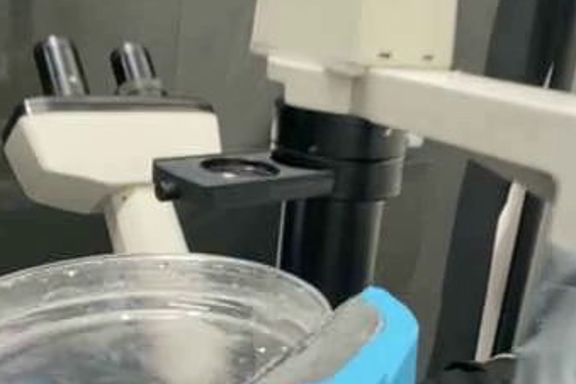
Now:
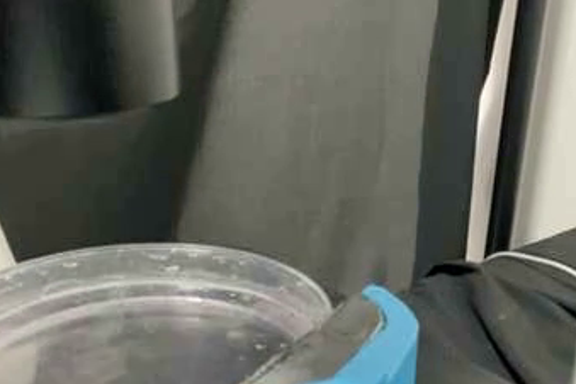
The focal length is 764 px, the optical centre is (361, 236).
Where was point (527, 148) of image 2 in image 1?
[533, 267]
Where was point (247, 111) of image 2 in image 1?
hidden
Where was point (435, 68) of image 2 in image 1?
[464, 197]
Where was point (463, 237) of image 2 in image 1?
[475, 333]
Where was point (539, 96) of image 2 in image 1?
[545, 227]
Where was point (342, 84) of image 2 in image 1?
[389, 208]
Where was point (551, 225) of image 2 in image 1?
hidden
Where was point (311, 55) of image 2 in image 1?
hidden
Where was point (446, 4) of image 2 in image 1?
hidden
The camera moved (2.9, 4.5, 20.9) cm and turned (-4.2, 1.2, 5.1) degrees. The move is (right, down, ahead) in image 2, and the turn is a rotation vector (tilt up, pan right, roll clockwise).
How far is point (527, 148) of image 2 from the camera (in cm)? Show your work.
Same point in image 1: (533, 267)
Lens distortion: small
Corrected for the turn = (533, 267) rotated by (4.2, -1.2, -5.1) degrees = (516, 196)
Disparity in y = 196 - 148 = 48 px
Pixels from centre = 196 - 236 = -40 px
Depth = (focal length * move down - pixels from centre * move ahead) / disparity = (764 * 4.5 - (-40) * 20.9) / 48 = (3438 - (-836)) / 48 = 4274 / 48 = 89.0 cm
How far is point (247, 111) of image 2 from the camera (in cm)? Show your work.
Same point in image 1: hidden, so can't triangulate
Depth by eye ≈ 72.1 cm
